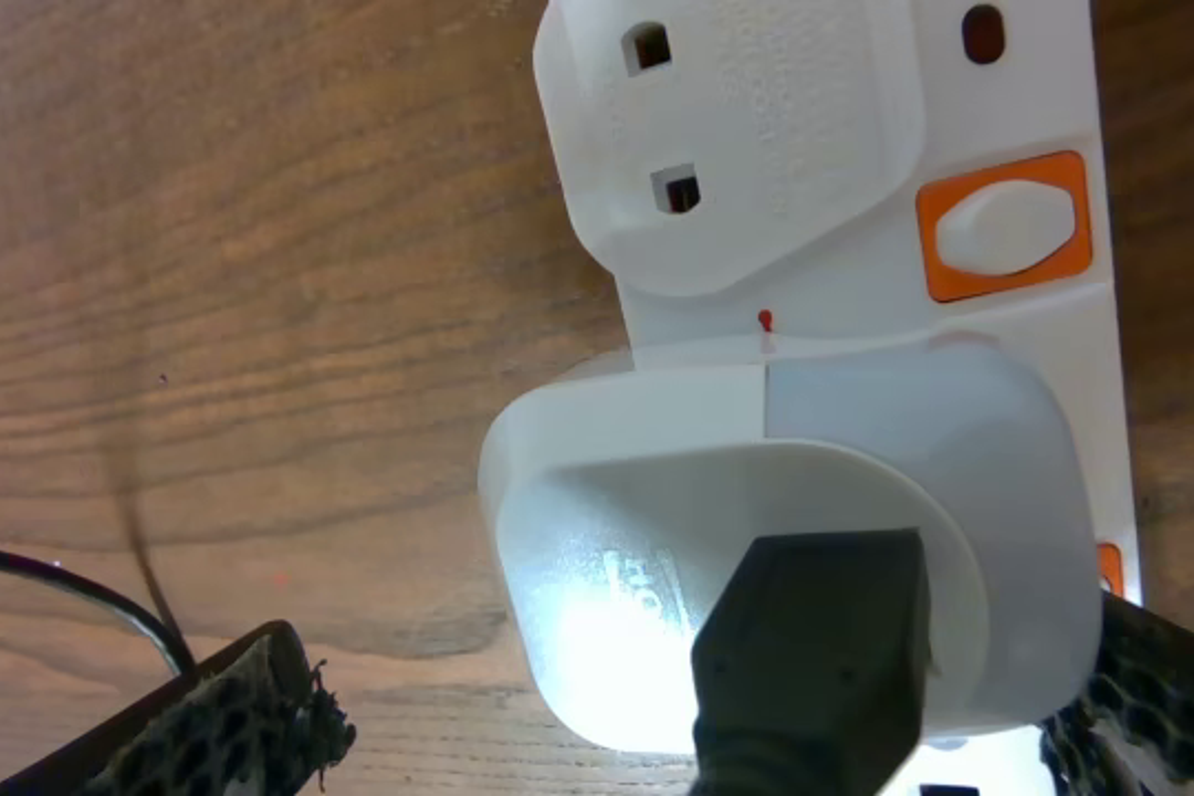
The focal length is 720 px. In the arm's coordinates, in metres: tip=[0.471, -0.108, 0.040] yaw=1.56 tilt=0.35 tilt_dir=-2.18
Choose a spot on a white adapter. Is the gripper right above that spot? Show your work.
White adapter: at (830, 153)
Where the gripper would land: (637, 657)
Offset right in the image ≈ 0.020 m
Offset up in the image ≈ 0.064 m
Image right, in the arm's axes = (cos(yaw), sin(yaw)) = (cos(1.56), sin(1.56)) = (0.011, 1.000)
Image up, in the arm's axes = (-sin(yaw), cos(yaw)) = (-1.000, 0.011)
Move = offset right × image right + offset up × image up = 0.020 × (0.011, 1.000) + 0.064 × (-1.000, 0.011) = (-0.064, 0.021) m
Goal = tip + move = (0.471, -0.108) + (-0.064, 0.021) = (0.407, -0.087) m
Length of the move = √((-0.064)² + 0.021²) = 0.067 m
Lined up (within 0.02 m)? 0.067 ≥ 0.02, so no
